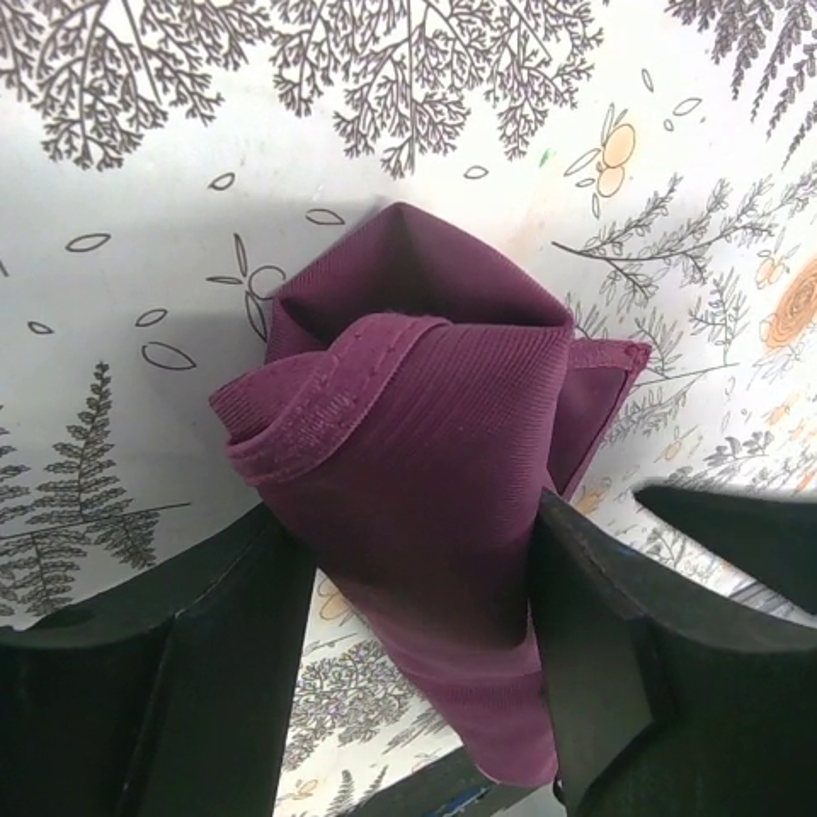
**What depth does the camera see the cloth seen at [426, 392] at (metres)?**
0.103

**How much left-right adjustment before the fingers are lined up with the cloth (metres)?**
right 0.002

